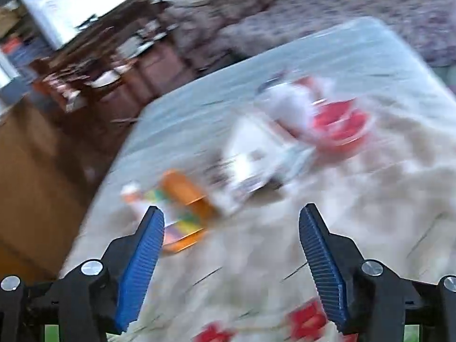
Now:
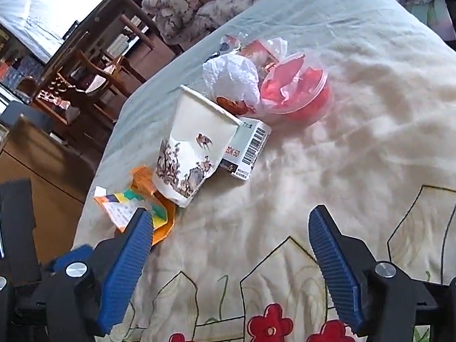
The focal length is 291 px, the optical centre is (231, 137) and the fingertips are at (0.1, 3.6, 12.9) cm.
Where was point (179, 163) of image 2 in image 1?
[234, 172]
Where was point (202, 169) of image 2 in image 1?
[253, 180]
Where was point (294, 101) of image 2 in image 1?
[340, 136]
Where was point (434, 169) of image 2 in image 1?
[447, 204]
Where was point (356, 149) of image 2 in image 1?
[387, 182]
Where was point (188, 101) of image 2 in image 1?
[245, 120]
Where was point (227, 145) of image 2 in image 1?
[276, 163]
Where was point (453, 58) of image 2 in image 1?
out of view
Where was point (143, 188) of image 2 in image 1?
[180, 191]
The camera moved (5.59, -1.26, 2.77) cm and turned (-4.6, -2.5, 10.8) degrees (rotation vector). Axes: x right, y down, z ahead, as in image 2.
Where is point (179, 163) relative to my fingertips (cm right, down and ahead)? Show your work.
Match in image 1: (234, 172)
Lens distortion: small
With the camera's turn undone = (234, 172) rotated by (4.6, 2.5, -10.8) degrees = (251, 146)
Shift in x = 251 − 179 = 72 px
Pixels from centre = 251 − 231 = 20 px
Depth = (focal length × move right − pixels from centre × move ahead) ÷ shift = (291 × 5.59 − 20 × 2.77) ÷ 72 = (1626.69 − 55.4) ÷ 72 = 1571.29 ÷ 72 = 21.8 cm
Right of the camera = (x − centre x) × depth ÷ focal length = (179 − 231) × 21.8 ÷ 291 = -3.9 cm
Down from the camera = (y − centre y) × depth ÷ focal length = (163 − 137) × 21.8 ÷ 291 = 1.9 cm
Offset = (right, down, depth) − fingertips = (-3.9, 1.9, 21.8) − (0.1, 3.6, 12.9) = (-4.0, -1.7, 8.9) cm
Between the fingers? no
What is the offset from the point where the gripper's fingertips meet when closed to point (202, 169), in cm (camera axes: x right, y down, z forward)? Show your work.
Match in image 1: (253, 180)
Lens distortion: small
With the camera's turn undone = (253, 180) rotated by (4.6, 2.5, -10.8) degrees = (271, 151)
Shift in x = 271 − 202 = 69 px
Pixels from centre = 271 − 231 = 40 px
Depth = (focal length × move right − pixels from centre × move ahead) ÷ shift = (291 × 5.59 − 40 × 2.77) ÷ 69 = (1626.69 − 110.8) ÷ 69 = 1515.89 ÷ 69 = 22.0 cm
Right of the camera = (x − centre x) × depth ÷ focal length = (202 − 231) × 22.0 ÷ 291 = -2.2 cm
Down from the camera = (y − centre y) × depth ÷ focal length = (169 − 137) × 22.0 ÷ 291 = 2.4 cm
Offset = (right, down, depth) − fingertips = (-2.2, 2.4, 22.0) − (0.1, 3.6, 12.9) = (-2.3, -1.2, 9.1) cm
Between the fingers? no
